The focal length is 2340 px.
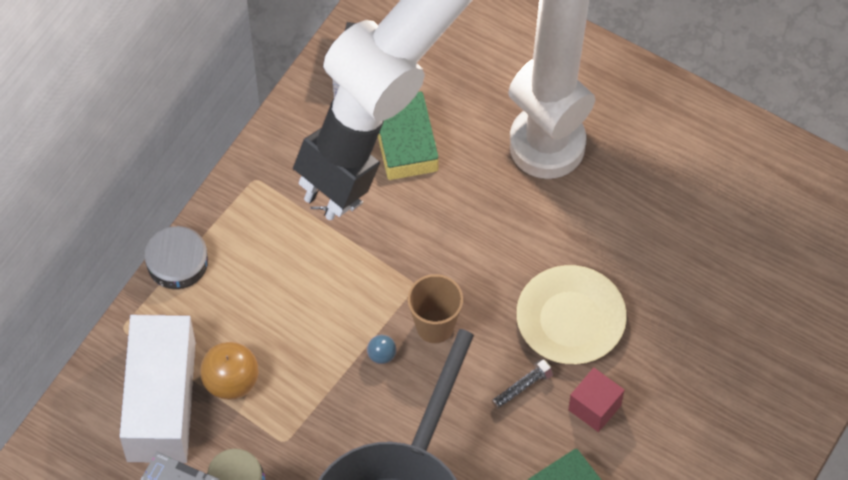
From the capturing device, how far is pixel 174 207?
4167 mm

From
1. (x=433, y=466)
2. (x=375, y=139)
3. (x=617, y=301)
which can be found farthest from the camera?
(x=617, y=301)

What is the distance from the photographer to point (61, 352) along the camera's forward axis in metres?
4.02

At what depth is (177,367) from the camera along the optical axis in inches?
120.83

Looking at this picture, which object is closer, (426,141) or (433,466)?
(433,466)

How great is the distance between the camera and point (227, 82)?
13.460 feet

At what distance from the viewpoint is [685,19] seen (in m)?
4.54

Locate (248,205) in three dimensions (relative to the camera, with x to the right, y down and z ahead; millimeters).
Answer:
(-246, -48, 3278)

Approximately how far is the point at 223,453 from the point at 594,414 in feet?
1.63

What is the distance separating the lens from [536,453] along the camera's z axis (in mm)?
3103

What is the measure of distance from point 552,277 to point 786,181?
0.37 m

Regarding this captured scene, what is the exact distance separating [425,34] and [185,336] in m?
0.61

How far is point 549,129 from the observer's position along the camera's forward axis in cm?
317.1

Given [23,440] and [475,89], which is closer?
[23,440]

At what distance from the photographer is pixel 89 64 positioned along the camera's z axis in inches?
139.83

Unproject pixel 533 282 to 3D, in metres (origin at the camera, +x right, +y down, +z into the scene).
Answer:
(0.150, 0.058, 3.201)

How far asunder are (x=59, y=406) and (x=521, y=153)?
728 mm
